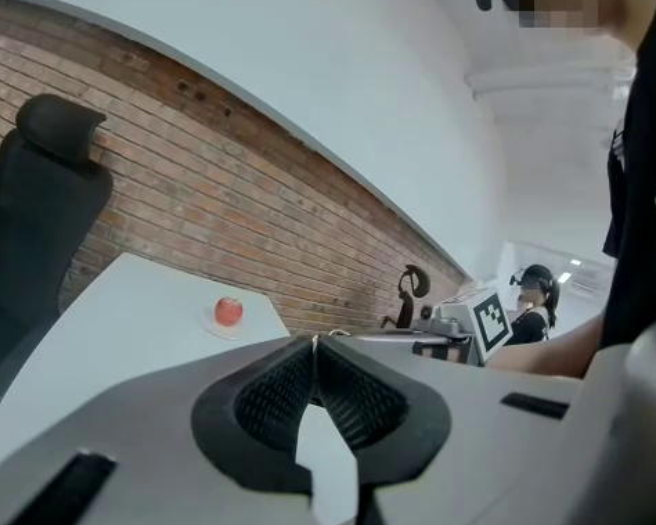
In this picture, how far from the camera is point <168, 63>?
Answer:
Roughly 0.404 metres
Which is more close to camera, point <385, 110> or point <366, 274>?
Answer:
Point <385, 110>
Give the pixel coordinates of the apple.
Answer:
<230, 310>
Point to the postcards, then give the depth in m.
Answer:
I can't spot any postcards.
